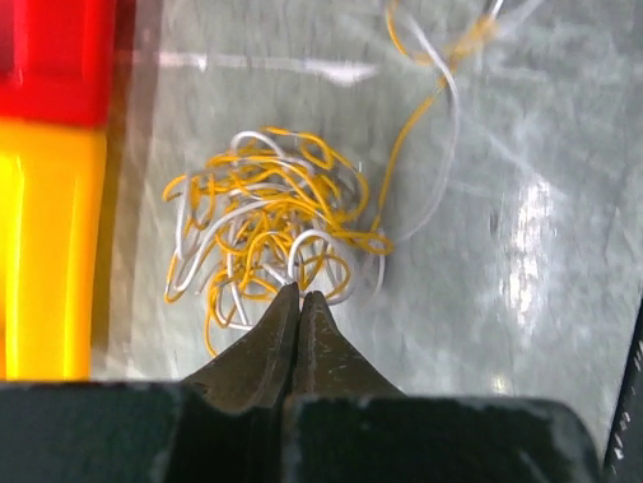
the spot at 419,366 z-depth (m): 0.199
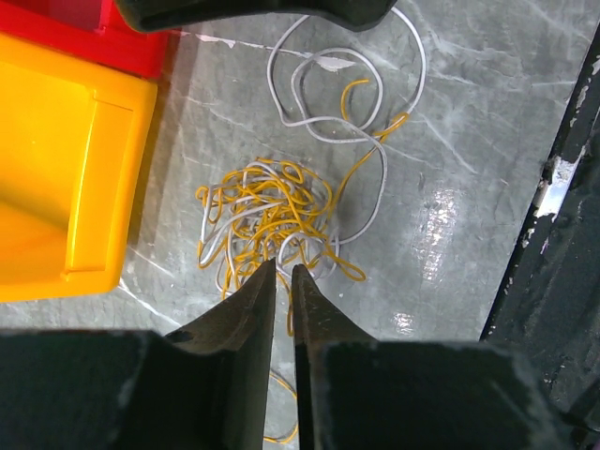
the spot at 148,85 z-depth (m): 0.177
